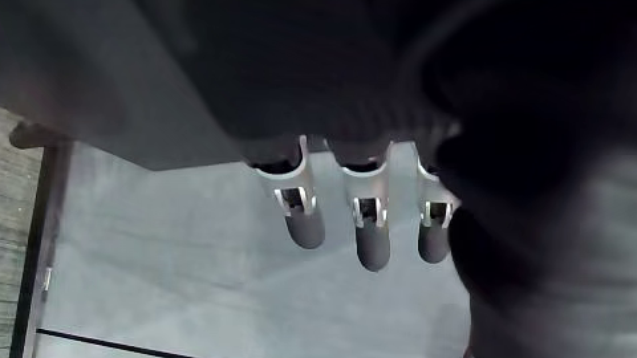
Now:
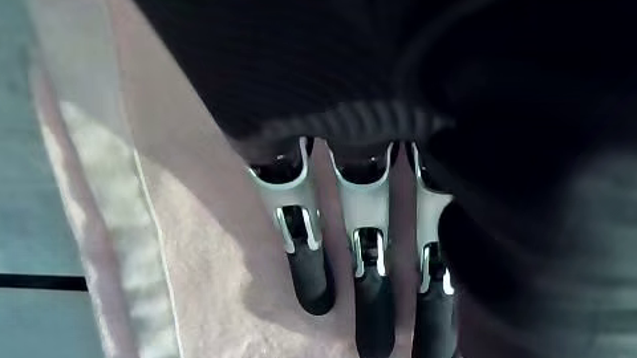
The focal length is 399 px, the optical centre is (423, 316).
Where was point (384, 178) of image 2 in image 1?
on the gripper
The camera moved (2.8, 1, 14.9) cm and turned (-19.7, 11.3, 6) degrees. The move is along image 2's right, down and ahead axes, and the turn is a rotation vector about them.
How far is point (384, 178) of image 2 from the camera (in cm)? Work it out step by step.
Same point in image 1: it moves with the camera, so can't triangulate
Depth ≈ 11.7 cm
